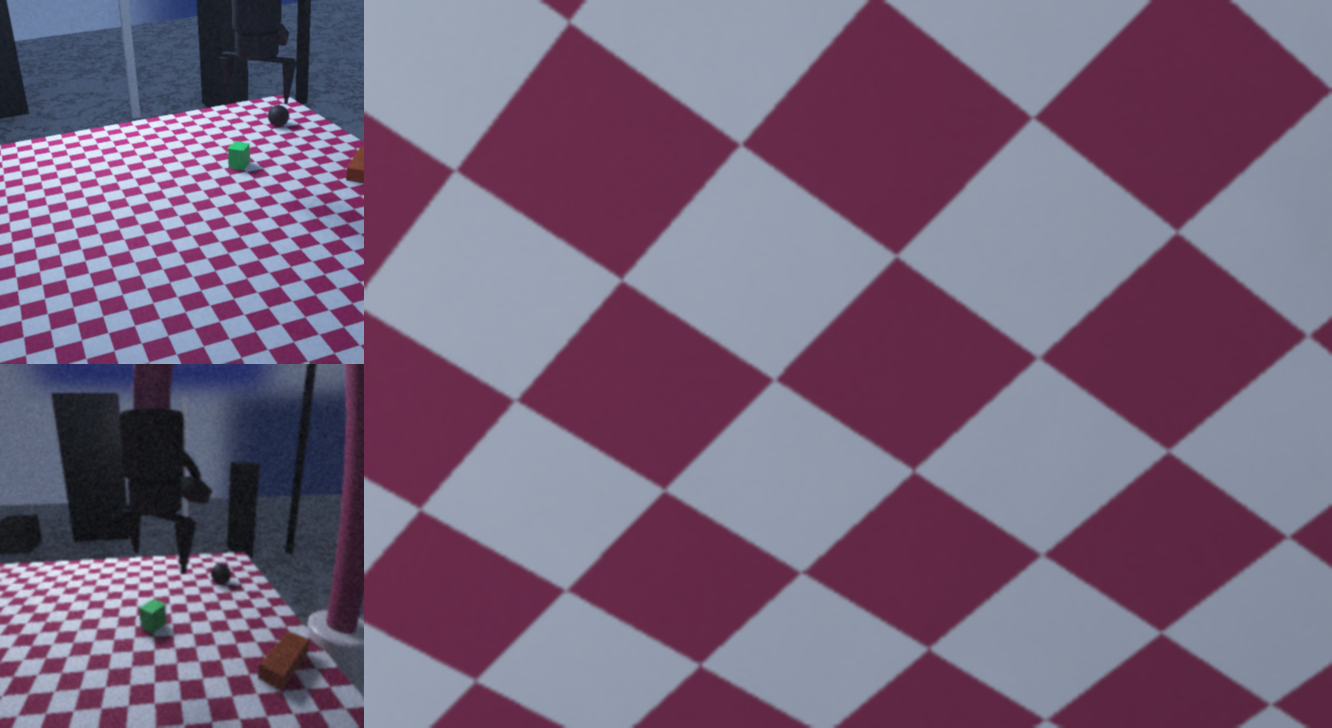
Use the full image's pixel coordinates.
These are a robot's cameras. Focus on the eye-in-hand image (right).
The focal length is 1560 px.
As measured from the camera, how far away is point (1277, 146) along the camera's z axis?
231 mm

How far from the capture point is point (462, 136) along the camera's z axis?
0.746 ft

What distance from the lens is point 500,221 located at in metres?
0.236

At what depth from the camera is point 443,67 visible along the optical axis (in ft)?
0.725

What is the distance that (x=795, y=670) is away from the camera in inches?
11.53

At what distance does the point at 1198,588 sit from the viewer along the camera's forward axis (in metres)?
0.282

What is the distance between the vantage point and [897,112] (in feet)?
0.743
